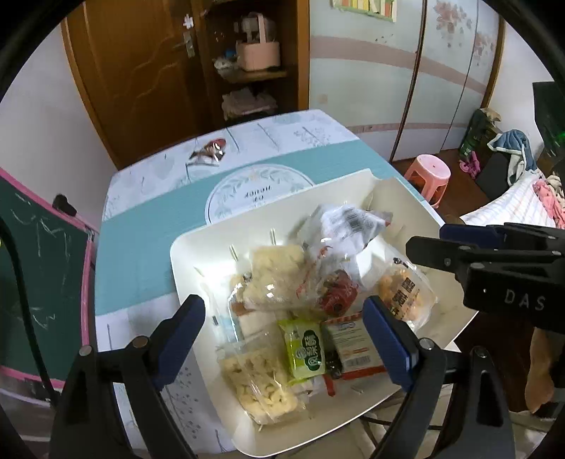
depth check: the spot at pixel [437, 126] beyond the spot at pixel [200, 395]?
yes
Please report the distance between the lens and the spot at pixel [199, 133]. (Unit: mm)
1418mm
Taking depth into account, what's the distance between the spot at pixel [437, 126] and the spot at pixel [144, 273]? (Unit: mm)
2086mm
